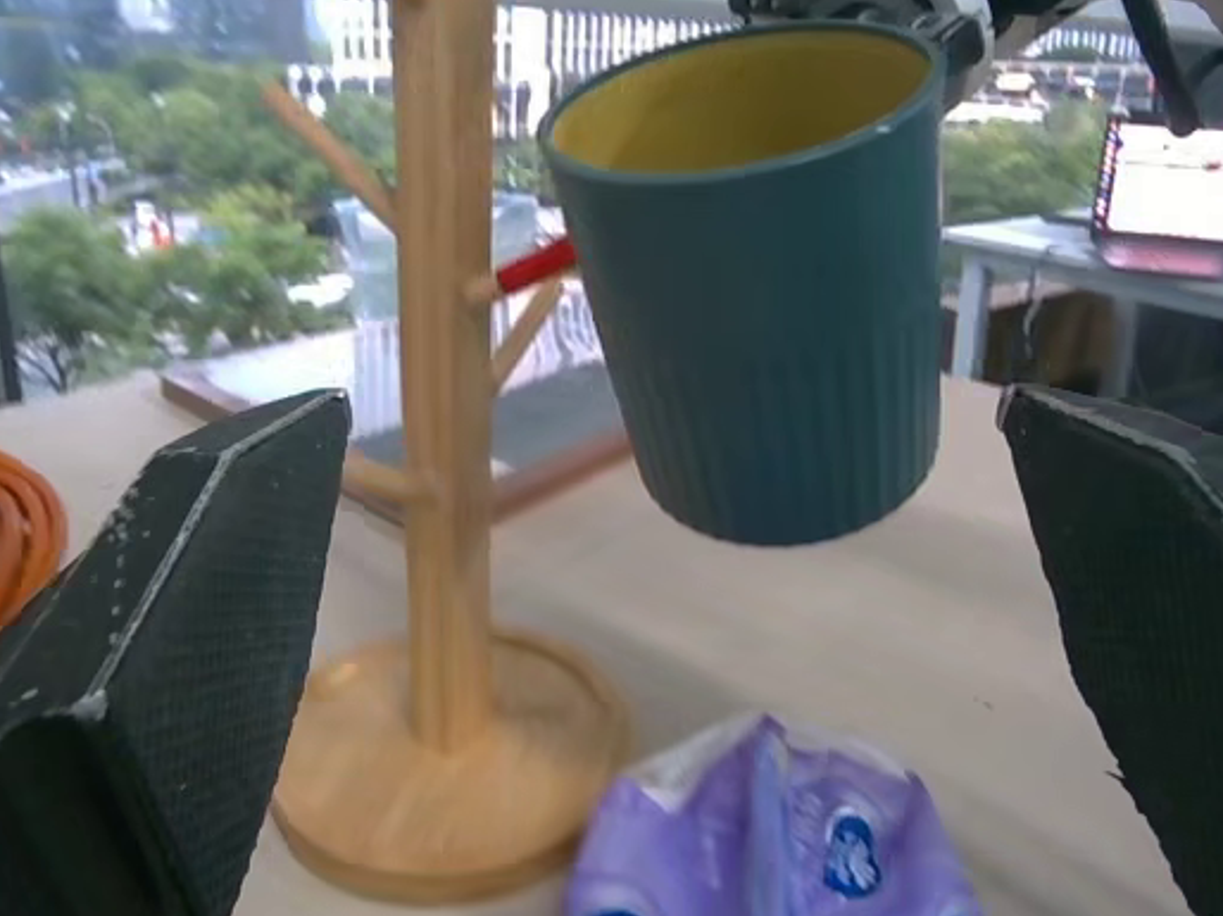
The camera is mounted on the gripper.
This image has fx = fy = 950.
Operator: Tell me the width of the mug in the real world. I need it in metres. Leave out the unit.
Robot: 0.077
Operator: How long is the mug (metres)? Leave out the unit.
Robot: 0.123
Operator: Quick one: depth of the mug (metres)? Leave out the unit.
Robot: 0.173
